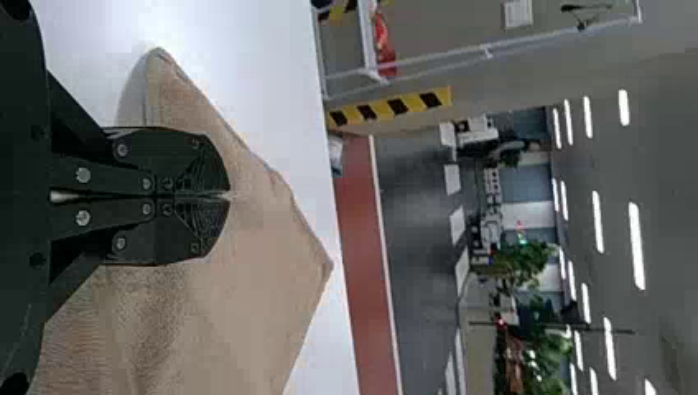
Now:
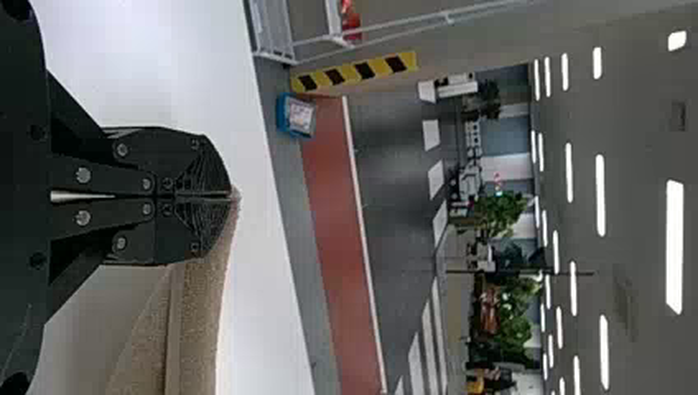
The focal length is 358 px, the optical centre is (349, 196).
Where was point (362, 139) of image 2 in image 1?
[388, 180]
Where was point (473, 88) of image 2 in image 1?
[492, 134]
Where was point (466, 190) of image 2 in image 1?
[488, 237]
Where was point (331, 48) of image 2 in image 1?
[365, 83]
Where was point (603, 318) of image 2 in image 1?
[648, 384]
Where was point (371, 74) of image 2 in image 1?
[404, 110]
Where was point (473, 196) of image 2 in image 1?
[495, 244]
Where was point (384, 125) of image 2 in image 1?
[408, 167]
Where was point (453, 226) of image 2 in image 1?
[475, 274]
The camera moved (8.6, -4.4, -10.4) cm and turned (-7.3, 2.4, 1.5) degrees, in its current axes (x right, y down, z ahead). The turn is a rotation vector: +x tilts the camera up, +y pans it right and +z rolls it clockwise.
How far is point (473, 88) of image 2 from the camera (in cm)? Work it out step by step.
In image 1: (492, 134)
Lens distortion: small
Corrected for the turn = (492, 134) rotated by (7.3, -2.4, -1.5) degrees = (477, 83)
Shift in y = 83 - 88 = -5 px, too small to triangulate
Depth by eye ≈ 847.9 cm
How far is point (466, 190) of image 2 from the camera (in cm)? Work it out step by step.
In image 1: (488, 237)
Lens distortion: small
Corrected for the turn = (488, 237) rotated by (7.3, -2.4, -1.5) degrees = (471, 188)
Shift in x = 471 - 466 = 5 px, too small to triangulate
Depth by eye ≈ 928.5 cm
